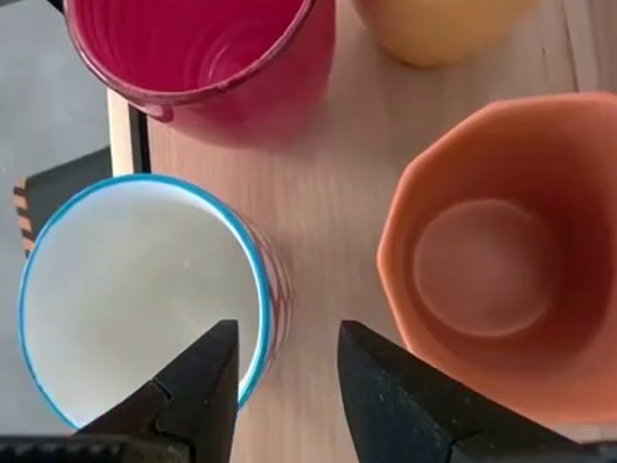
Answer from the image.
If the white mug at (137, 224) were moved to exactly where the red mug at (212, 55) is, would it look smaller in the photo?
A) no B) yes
B
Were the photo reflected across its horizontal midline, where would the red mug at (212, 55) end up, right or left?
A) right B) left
B
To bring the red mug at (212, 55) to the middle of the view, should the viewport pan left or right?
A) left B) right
A
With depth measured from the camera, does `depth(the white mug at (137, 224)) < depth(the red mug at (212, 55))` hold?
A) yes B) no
A
